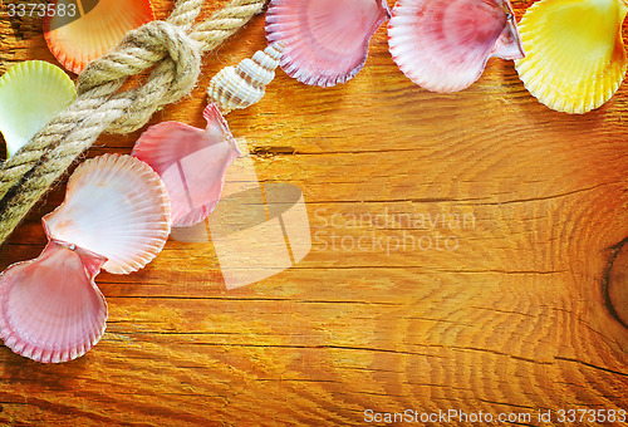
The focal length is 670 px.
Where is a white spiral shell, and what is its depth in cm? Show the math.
Position in the image: (245, 79)
Edge pixels: (210, 102), (284, 45)
Span in the image = √((284 − 210)² + (102 − 45)²) = 93 px
Real span ≈ 3.5 cm
Distance from the camera = focal length × real span / span in the image = 670 × 3.5 / 93 = 25.2 cm
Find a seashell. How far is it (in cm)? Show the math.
Position in the image: (113, 212)
Edge pixels: (65, 194), (168, 232)
Span in the image = √((168 − 65)² + (232 − 194)²) = 110 px
Real span ≈ 4.0 cm
Distance from the camera = focal length × real span / span in the image = 670 × 4.0 / 110 = 24.4 cm
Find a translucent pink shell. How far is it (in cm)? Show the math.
Position in the image: (190, 163)
Edge pixels: (191, 225), (207, 106)
Span in the image = √((207 − 191)² + (225 − 106)²) = 120 px
Real span ≈ 4.5 cm
Distance from the camera = focal length × real span / span in the image = 670 × 4.5 / 120 = 25.1 cm
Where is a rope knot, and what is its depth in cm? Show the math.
Position in the image: (138, 59)
Edge pixels: (81, 97), (196, 42)
Span in the image = √((196 − 81)² + (97 − 42)²) = 127 px
Real span ≈ 4.6 cm
Distance from the camera = focal length × real span / span in the image = 670 × 4.6 / 127 = 24.3 cm
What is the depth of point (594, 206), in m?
0.254
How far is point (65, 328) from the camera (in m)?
0.241
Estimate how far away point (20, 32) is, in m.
0.257
